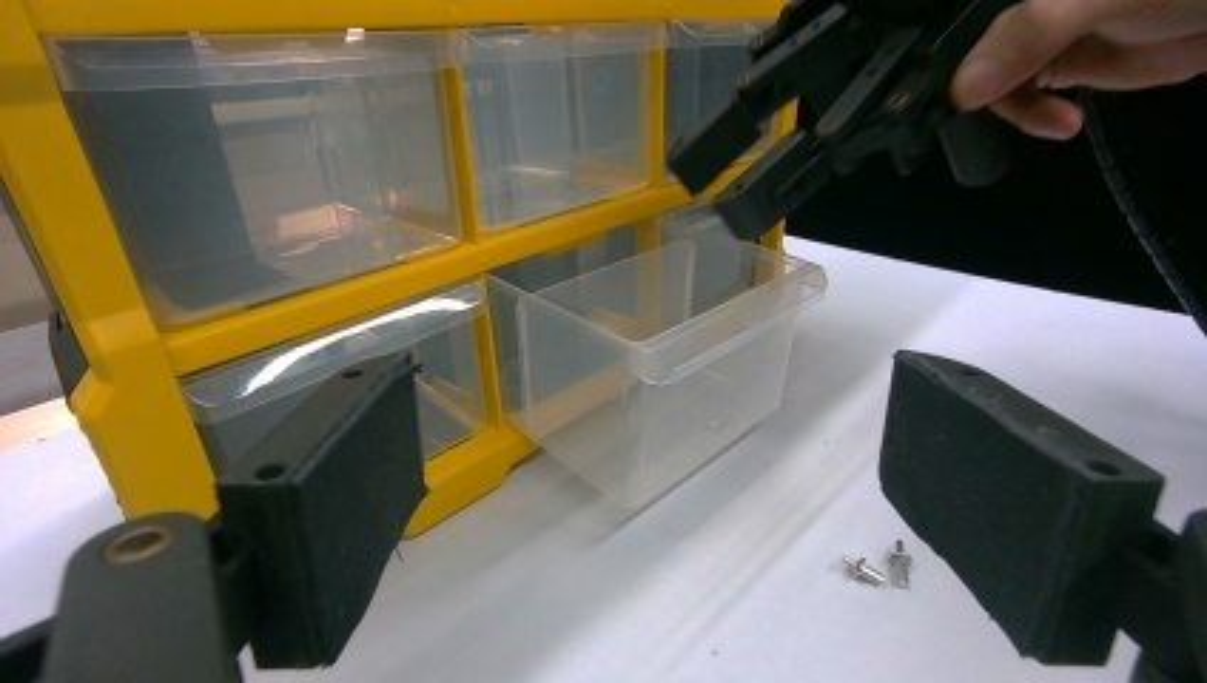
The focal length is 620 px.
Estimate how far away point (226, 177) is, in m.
0.194
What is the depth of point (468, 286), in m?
0.262
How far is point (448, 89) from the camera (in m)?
0.235
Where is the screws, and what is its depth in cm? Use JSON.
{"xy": [892, 567], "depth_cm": 25.6}
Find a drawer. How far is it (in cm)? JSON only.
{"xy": [670, 354], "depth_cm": 21.7}
